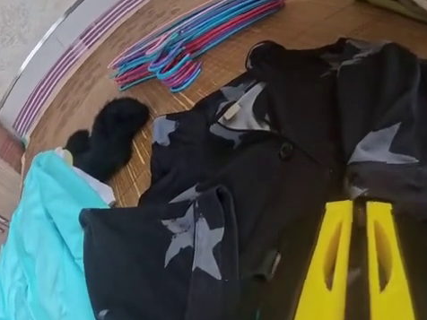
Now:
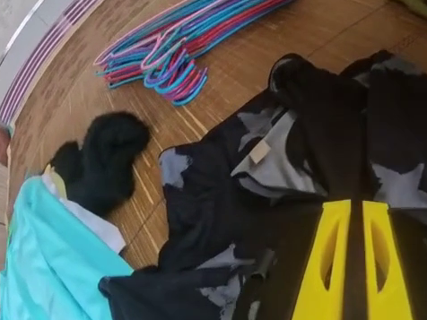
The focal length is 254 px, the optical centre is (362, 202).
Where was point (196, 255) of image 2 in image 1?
[168, 194]
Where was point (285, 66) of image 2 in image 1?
[259, 48]
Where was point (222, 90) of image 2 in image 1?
[212, 77]
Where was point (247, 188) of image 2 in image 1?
[216, 134]
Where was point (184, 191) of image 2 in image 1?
[168, 147]
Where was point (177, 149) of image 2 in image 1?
[167, 116]
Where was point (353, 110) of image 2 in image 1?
[311, 70]
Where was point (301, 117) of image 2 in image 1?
[269, 85]
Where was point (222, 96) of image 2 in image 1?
[211, 81]
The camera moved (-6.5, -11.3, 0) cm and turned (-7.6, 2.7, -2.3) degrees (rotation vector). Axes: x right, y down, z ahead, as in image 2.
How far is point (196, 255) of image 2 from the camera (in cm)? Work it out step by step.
Same point in image 1: (168, 194)
Lens distortion: too large to triangulate
Depth ≈ 23.6 cm
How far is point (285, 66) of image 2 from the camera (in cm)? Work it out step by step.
Same point in image 1: (259, 48)
Lens distortion: too large to triangulate
Depth ≈ 28.4 cm
